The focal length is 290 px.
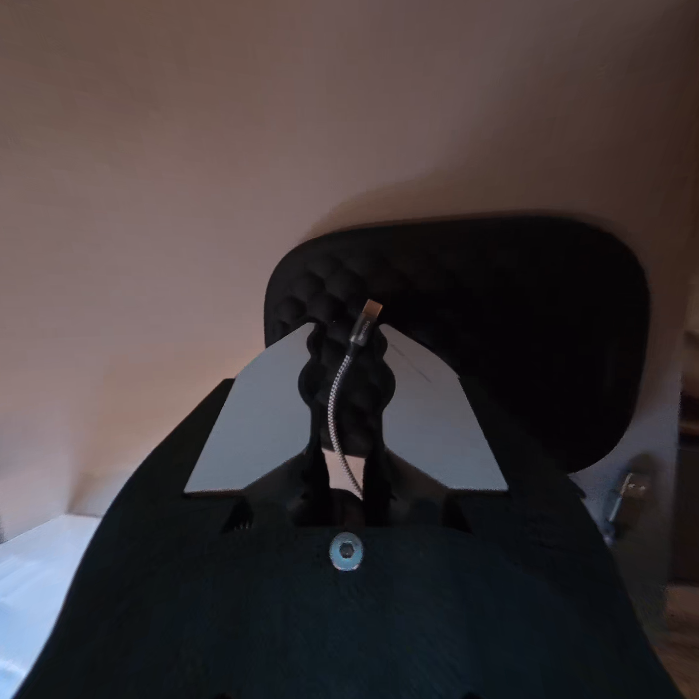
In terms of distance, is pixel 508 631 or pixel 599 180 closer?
pixel 508 631

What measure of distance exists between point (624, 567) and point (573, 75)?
9.32 inches

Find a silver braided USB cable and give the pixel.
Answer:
(333,411)

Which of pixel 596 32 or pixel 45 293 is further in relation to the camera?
pixel 45 293

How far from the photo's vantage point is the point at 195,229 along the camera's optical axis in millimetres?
192

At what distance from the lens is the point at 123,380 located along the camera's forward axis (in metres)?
0.231

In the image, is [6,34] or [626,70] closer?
[626,70]

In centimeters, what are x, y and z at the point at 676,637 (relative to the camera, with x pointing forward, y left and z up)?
(86.8, -96.9, -85.3)

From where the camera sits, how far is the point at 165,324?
21.1 cm

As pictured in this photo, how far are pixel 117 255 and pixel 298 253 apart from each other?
0.154 meters

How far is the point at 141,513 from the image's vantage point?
0.192 feet

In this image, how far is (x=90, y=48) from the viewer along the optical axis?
191 mm

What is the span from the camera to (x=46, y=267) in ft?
0.769

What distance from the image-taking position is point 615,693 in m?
0.036

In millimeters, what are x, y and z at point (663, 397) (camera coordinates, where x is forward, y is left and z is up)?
(136, -145, -22)

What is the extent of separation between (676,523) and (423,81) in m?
0.285

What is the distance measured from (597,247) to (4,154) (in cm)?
39.8

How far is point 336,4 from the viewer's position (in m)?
0.148
